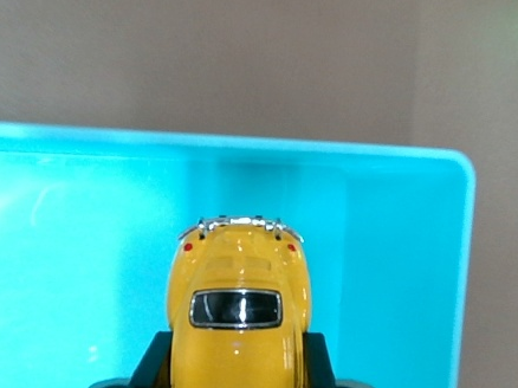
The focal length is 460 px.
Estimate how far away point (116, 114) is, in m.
0.246
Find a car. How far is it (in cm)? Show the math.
Location: (238, 295)
Edges: (173, 340), (303, 340)
Size in the image = 303 - 173 = 130 px
True size ≈ 3.8 cm
Distance from the camera = focal length · true size / size in the image = 460 · 3.8 / 130 = 13.4 cm
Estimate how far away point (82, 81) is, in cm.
24.0
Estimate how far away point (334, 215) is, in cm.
29.0
